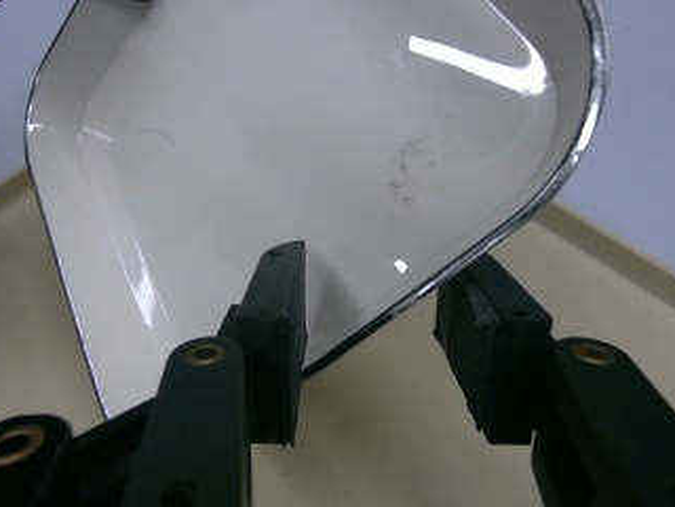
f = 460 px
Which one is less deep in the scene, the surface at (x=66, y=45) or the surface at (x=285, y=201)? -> Between the surface at (x=285, y=201) and the surface at (x=66, y=45), the nearer to the camera turns out to be the surface at (x=285, y=201).
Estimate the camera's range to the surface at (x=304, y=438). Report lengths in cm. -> The surface at (x=304, y=438) lies at roughly 18.0 cm from the camera.
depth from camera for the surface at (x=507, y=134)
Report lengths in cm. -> The picture puts the surface at (x=507, y=134) at a depth of 9.8 cm.
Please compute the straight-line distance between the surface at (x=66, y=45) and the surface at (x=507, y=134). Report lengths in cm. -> The real-world distance between the surface at (x=66, y=45) and the surface at (x=507, y=134) is approximately 19.6 cm.
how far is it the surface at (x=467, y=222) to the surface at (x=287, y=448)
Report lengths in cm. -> distance from the surface at (x=467, y=222) to the surface at (x=287, y=448) is roughly 12.5 cm
